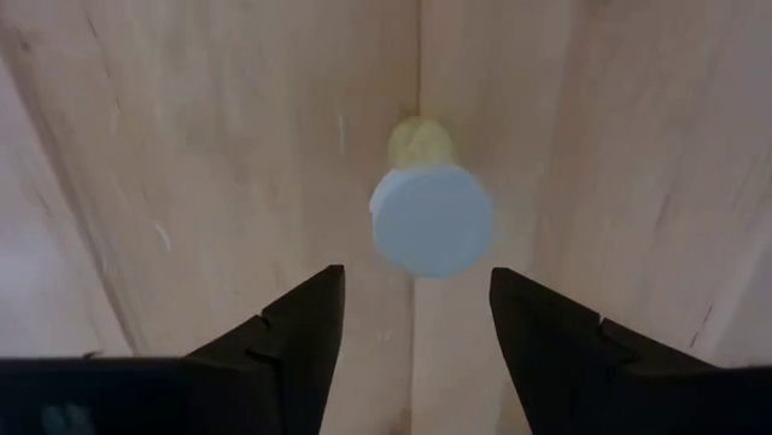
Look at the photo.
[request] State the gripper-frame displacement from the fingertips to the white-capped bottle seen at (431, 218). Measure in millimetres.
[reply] 0 millimetres right, 24 millimetres up, 7 millimetres back
